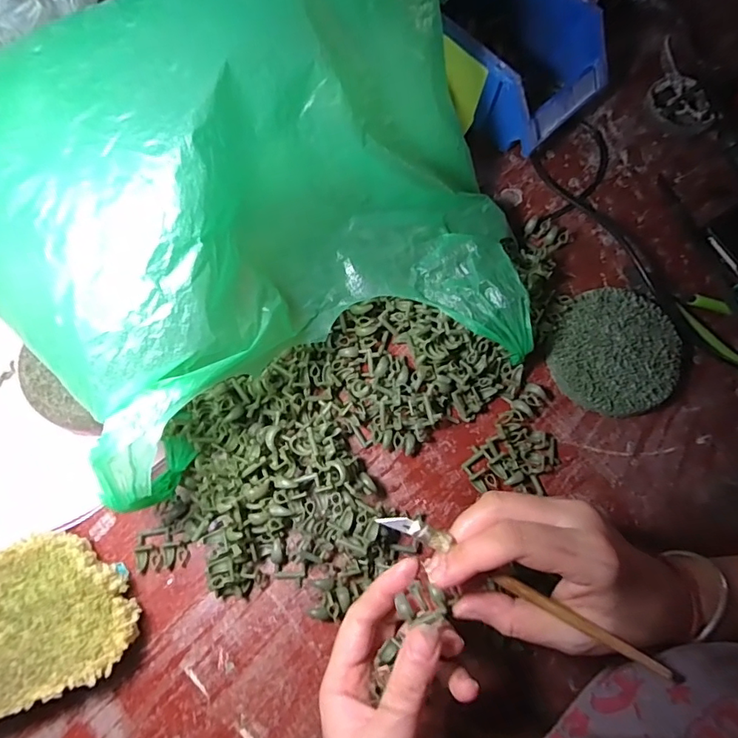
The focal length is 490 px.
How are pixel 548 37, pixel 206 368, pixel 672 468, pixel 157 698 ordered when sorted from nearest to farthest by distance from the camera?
pixel 206 368, pixel 157 698, pixel 672 468, pixel 548 37

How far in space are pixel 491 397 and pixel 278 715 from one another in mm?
271

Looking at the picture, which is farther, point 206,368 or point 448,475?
point 448,475

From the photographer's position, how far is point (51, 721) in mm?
315

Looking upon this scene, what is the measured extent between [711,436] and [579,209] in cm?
22.8

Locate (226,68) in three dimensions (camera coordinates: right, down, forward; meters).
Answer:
(-0.067, -0.141, 0.228)

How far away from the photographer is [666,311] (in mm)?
409

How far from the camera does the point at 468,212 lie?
39.7cm

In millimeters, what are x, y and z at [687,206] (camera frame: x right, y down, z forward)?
(305, -156, 464)

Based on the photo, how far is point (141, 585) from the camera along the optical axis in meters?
0.340

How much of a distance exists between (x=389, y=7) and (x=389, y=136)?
0.228 feet

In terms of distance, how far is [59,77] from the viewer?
0.229 m

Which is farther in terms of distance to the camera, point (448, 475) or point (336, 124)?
point (448, 475)

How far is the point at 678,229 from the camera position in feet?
1.504

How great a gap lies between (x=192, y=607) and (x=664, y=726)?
285 mm

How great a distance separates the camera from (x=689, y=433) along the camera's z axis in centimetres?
39.7

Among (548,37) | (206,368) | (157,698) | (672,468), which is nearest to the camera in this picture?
(206,368)

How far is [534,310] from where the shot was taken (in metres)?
0.406

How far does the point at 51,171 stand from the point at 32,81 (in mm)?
47

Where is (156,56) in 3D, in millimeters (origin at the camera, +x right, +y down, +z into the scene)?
(-100, -147, 228)

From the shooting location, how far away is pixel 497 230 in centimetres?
39.7

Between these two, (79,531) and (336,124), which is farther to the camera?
(79,531)

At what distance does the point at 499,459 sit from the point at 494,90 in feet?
1.018
